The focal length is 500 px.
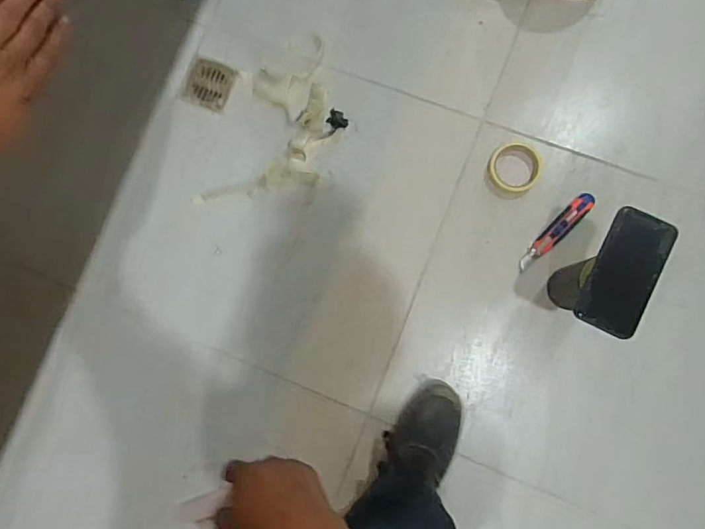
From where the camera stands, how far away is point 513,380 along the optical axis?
3.018ft

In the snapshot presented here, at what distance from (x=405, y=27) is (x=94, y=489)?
1.12 metres

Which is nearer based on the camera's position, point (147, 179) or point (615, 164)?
point (615, 164)

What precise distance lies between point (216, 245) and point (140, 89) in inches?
14.27

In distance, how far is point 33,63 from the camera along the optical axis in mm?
415

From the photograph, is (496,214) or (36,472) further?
(36,472)

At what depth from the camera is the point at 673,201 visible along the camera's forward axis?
92.2cm

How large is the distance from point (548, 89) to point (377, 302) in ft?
1.78

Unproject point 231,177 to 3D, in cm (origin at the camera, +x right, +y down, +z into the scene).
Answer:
(-24.3, -17.6, 102.4)

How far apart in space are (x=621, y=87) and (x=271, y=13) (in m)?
0.72

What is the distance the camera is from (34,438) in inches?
41.38

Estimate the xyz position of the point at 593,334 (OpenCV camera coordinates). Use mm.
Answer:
(439, 127, 904)

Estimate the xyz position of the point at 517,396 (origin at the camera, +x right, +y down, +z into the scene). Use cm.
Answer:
(30.2, 24.1, 91.6)

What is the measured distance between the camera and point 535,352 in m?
0.92

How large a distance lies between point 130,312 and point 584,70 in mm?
1018

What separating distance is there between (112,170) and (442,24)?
0.73 m

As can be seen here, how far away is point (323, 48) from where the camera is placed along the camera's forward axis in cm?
101.8

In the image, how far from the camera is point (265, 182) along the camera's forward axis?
1.00 m

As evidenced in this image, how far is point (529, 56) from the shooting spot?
0.99 metres

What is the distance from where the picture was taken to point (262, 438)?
95.4 centimetres
